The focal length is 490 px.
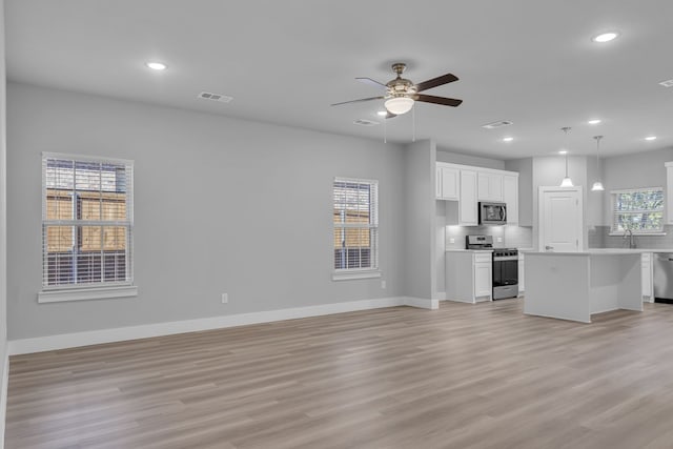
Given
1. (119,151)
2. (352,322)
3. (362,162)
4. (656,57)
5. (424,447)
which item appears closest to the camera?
(424,447)

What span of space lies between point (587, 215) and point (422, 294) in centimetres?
401

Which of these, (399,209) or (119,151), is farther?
(399,209)

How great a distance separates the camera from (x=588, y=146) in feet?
28.3

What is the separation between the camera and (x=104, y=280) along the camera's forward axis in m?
5.45

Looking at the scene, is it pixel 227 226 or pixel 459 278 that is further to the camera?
pixel 459 278

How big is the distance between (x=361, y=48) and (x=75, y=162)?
134 inches

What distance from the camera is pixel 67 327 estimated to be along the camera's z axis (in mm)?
5164

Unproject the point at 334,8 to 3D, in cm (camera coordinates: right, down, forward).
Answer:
(-1, -151, 339)

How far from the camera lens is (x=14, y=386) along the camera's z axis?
12.6 feet

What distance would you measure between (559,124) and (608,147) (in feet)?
8.29

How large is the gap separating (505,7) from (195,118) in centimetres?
401

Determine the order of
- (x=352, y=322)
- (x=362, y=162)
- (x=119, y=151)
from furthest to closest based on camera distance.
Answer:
(x=362, y=162) > (x=352, y=322) > (x=119, y=151)

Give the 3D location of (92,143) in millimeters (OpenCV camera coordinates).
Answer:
(-2710, -898, 5379)

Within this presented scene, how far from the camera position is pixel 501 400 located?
3.47 meters

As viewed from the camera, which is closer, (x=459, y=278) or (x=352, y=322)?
(x=352, y=322)

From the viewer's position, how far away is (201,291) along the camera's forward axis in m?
6.06

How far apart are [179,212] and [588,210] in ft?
25.6

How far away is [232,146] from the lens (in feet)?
21.0

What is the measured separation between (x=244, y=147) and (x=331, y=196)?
1.58m

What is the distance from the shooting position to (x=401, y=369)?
428 centimetres

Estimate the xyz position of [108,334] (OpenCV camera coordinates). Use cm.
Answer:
(-254, 123, 541)

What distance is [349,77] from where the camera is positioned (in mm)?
4844
